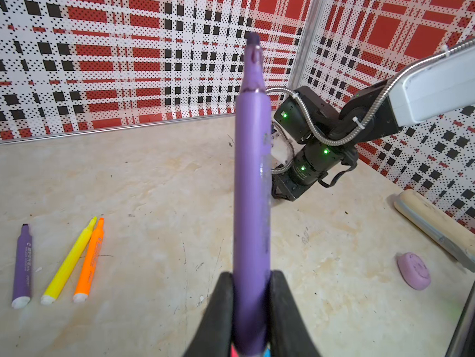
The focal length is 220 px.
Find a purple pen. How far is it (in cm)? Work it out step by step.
Position in the image: (253, 109)
Edges: (234, 194), (270, 194)
Span in pixels = 270 − 234 = 36 px
Actual span ≈ 1.2 cm
Distance from the camera = focal length × actual span / span in pixels = 220 × 1.2 / 36 = 7.3 cm
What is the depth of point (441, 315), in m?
0.36
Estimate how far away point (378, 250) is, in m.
0.43
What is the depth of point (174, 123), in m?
0.64
